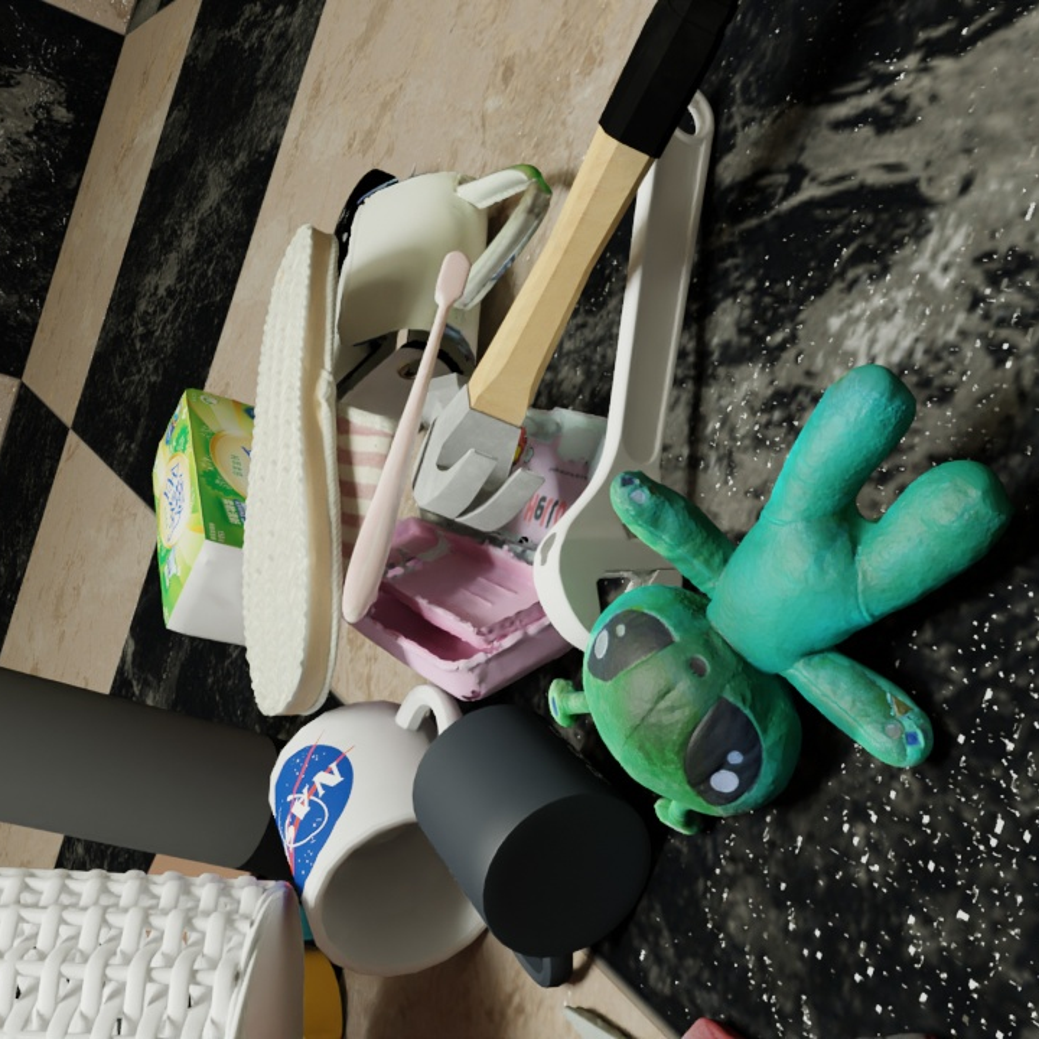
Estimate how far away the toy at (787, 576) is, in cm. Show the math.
Edge pixels: (881, 367), (678, 832)
Real span ≈ 17.0 cm
Span in pixels = √((881 - 678)² + (832 - 367)²) = 507 px
Focal length ≈ 1320 px
Distance from the camera = focal length × real span / span in pixels = 1320 × 17.0 / 507 = 44.3 cm
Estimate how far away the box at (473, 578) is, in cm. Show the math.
Edge pixels: (564, 408), (449, 693)
Real span ≈ 15.4 cm
Span in pixels = √((564 - 449)² + (693 - 408)²) = 307 px
Distance from the camera = focal length × real span / span in pixels = 1320 × 15.4 / 307 = 66.2 cm
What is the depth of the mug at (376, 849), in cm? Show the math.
Edge pixels: (376, 701), (376, 976)
Real span ≈ 12.7 cm
Span in pixels = 976 - 701 = 275 px
Distance from the camera = focal length × real span / span in pixels = 1320 × 12.7 / 275 = 61.0 cm
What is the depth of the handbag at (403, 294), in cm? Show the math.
Edge pixels: (535, 168), (342, 397)
Real span ≈ 17.0 cm
Span in pixels = √((535 - 342)² + (397 - 168)²) = 299 px
Distance from the camera = focal length × real span / span in pixels = 1320 × 17.0 / 299 = 75.1 cm
